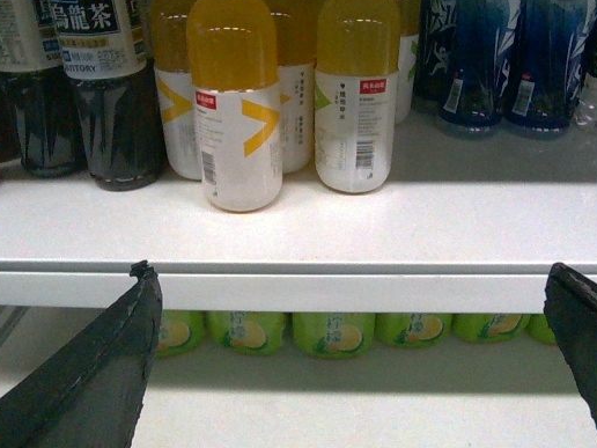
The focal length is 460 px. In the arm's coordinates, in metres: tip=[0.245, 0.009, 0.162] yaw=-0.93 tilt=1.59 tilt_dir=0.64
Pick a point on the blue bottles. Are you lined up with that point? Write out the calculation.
Blue bottles: pixel (513, 31)
Going straight down, the gripper lands: below the picture
Offset right in the picture ~ 0.186 m
Offset up in the picture ~ 0.393 m
Picture right, in the arm's axes = (cos(yaw), sin(yaw)) = (cos(-0.93), sin(-0.93)) = (0.598, -0.802)
Picture up, in the arm's axes = (-sin(yaw), cos(yaw)) = (0.802, 0.598)
Move = offset right * picture right + offset up * picture up = 0.186 * (0.598, -0.802) + 0.393 * (0.802, 0.598) = (0.426, 0.086) m
New position = tip + move = (0.245, 0.009) + (0.426, 0.086) = (0.671, 0.095) m
Distance to move = sqrt(0.426**2 + 0.086**2) = 0.435 m
Lined up (within 0.02 m)? 0.435 >= 0.02, so no
